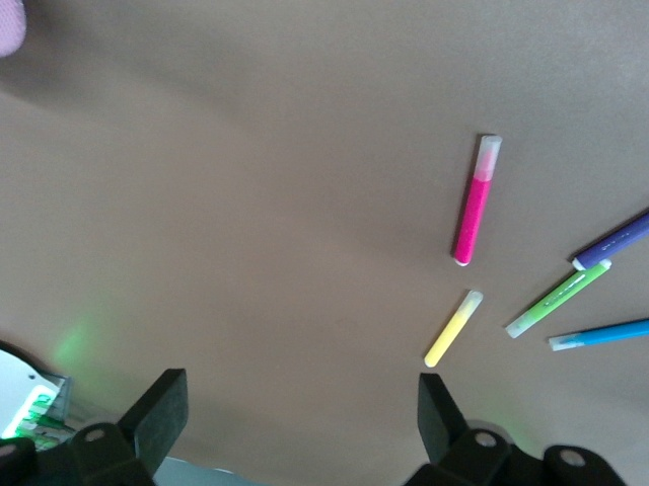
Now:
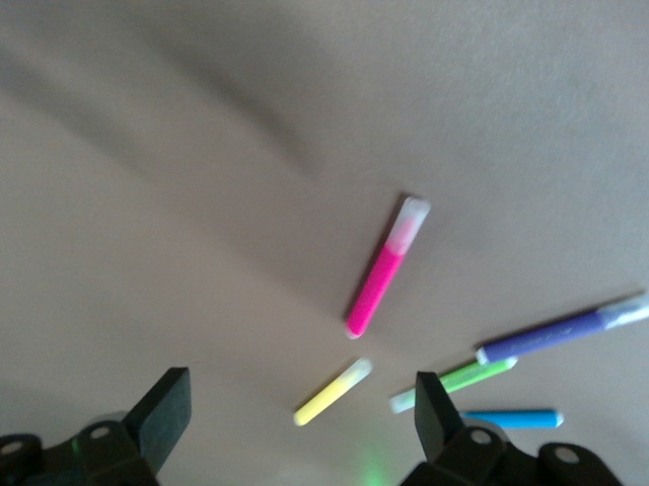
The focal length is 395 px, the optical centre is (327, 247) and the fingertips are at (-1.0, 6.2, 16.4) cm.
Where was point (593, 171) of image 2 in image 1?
[626, 76]
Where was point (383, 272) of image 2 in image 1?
[477, 200]
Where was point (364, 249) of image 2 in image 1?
[457, 187]
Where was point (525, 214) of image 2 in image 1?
[580, 126]
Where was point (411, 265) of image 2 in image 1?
[497, 191]
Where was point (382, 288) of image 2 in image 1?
[478, 214]
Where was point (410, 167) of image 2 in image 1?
[480, 112]
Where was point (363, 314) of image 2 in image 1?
[467, 242]
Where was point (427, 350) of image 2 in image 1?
[528, 269]
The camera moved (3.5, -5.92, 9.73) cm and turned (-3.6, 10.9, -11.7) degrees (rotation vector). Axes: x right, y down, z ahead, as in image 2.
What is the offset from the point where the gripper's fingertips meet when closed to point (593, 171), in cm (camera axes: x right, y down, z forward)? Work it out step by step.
In image 1: (626, 76)
Lens distortion: small
Corrected for the turn = (626, 76) rotated by (3.6, -10.9, 11.7) degrees = (554, 120)
Disparity in y = 120 - 171 = -51 px
Pixels from centre = 120 - 247 = -127 px
Depth = (focal length * move down - pixels from centre * move ahead) / disparity = (395 * (-5.92) - (-127) * 9.73) / (-51) = (-2338.4 - (-1235.71)) / (-51) = -1102.69 / (-51) = 21.6 cm
Right of the camera ≈ 14.8 cm
Down from the camera ≈ -4.2 cm
Offset = (right, down, depth) - fingertips = (14.8, -4.2, 21.6) - (-1.0, 6.2, 16.4) = (15.8, -10.4, 5.2) cm
Between the fingers? no
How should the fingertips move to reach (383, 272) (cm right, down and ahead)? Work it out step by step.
In image 1: (477, 200)
Lens distortion: small
Corrected for the turn = (477, 200) rotated by (3.6, -10.9, 11.7) degrees = (406, 201)
Disparity in y = 201 - 272 = -71 px
Pixels from centre = 201 - 247 = -46 px
Depth = (focal length * move down - pixels from centre * move ahead) / disparity = (395 * (-5.92) - (-46) * 9.73) / (-71) = (-2338.4 - (-447.58)) / (-71) = -1890.82 / (-71) = 26.6 cm
Right of the camera = (x - centre x) * depth / focal length = (383 - 327) * 26.6 / 395 = 3.8 cm
Down from the camera = (y - centre y) * depth / focal length = (272 - 247) * 26.6 / 395 = 1.7 cm
Offset = (right, down, depth) - fingertips = (3.8, 1.7, 26.6) - (-1.0, 6.2, 16.4) = (4.8, -4.5, 10.2) cm
Between the fingers? no
